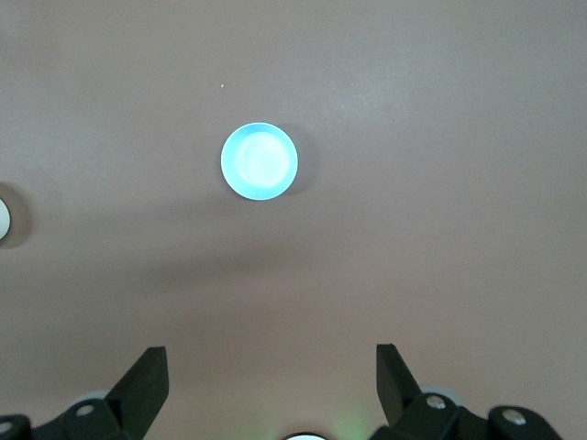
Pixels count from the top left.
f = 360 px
| which nearer pixel 493,313 vs pixel 547,49 | pixel 547,49 |
| line length pixel 227,212 to pixel 28,94 | 379mm |
| camera-to-pixel 28,94 distance | 584mm |
| measured depth of pixel 2,266 | 652mm |
| camera depth of pixel 227,212 | 617mm |
| point-to-point distance pixel 493,313–pixel 547,49 | 444mm |
